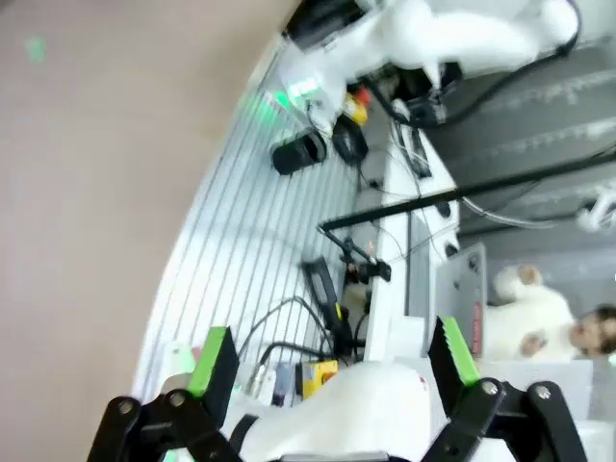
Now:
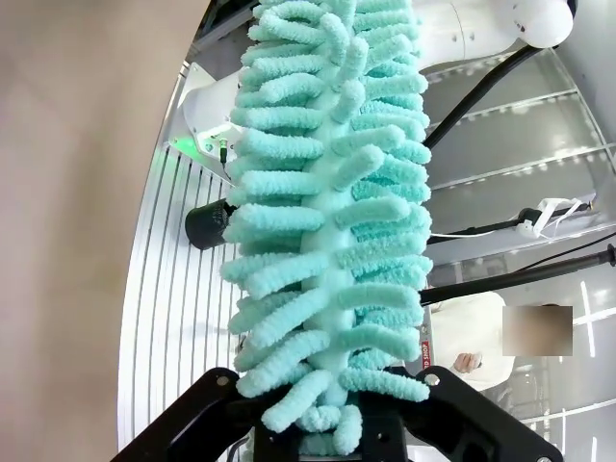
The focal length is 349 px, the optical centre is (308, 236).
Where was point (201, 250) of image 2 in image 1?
[281, 175]
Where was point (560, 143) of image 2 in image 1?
out of view
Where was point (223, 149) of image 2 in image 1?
[310, 106]
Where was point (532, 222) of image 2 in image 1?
[588, 210]
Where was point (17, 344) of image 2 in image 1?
[132, 141]
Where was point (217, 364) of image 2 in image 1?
[276, 269]
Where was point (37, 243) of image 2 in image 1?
[164, 92]
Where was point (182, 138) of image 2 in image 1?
[276, 90]
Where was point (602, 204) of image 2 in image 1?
out of view
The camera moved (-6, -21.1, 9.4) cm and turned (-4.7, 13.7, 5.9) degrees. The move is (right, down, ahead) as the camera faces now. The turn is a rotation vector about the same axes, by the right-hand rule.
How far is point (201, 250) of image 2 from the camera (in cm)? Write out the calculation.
In image 1: (281, 175)
Lens distortion: small
With the camera's turn undone = (281, 175) rotated by (4.7, -13.7, -5.9) degrees = (184, 149)
Shift in y = 149 - 250 = -101 px
Pixels from centre = 149 - 236 = -87 px
Depth = (focal length * move down - pixels from centre * move ahead) / shift = (349 * (-21.1) - (-87) * 9.4) / (-101) = (-7363.9 - (-817.8)) / (-101) = -6546.1 / (-101) = 64.8 cm
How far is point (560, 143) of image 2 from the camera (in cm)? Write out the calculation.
In image 1: out of view, so can't triangulate
Estimated depth: about 203.5 cm
